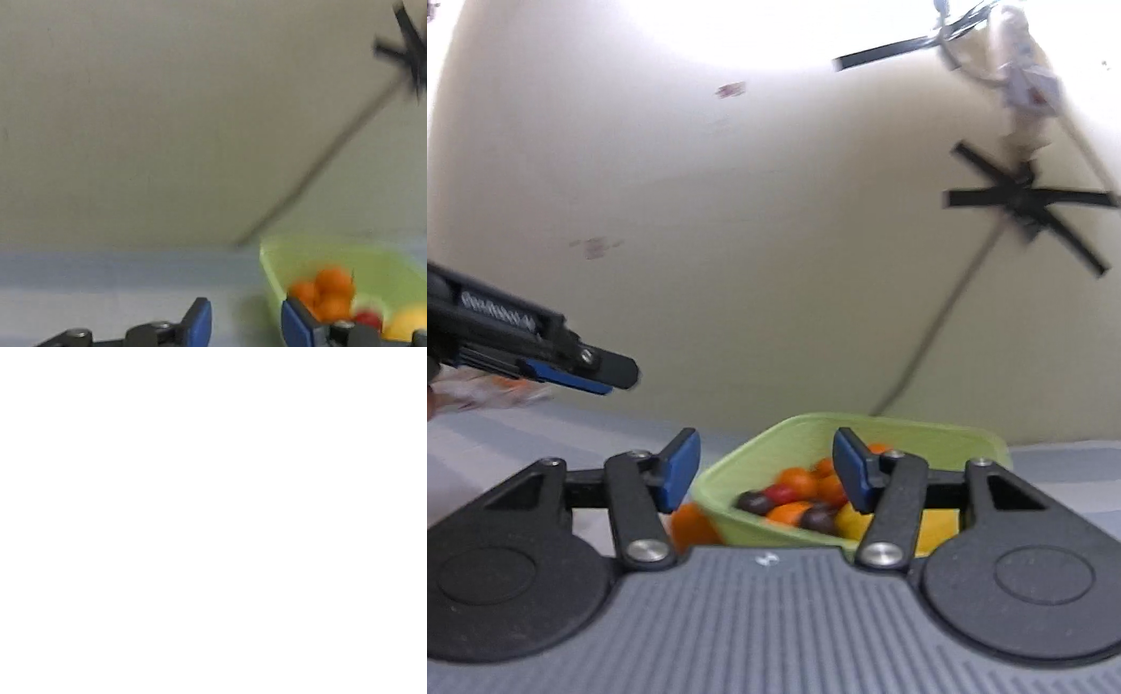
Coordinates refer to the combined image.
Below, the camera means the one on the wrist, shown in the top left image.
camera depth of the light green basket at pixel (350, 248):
34.7 cm
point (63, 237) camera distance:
33.9 cm
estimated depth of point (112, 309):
27.8 cm
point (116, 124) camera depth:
31.9 cm
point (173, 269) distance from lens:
35.6 cm
